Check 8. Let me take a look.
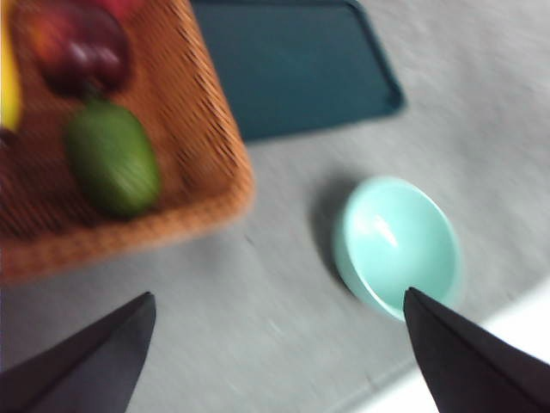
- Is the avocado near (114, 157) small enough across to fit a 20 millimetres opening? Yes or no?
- no
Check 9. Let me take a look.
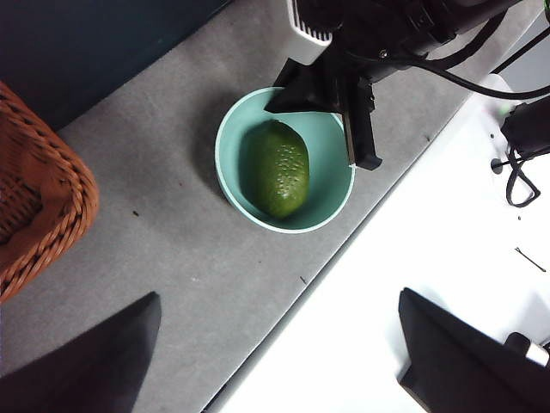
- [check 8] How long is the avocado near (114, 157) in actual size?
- It's about 78 millimetres long.
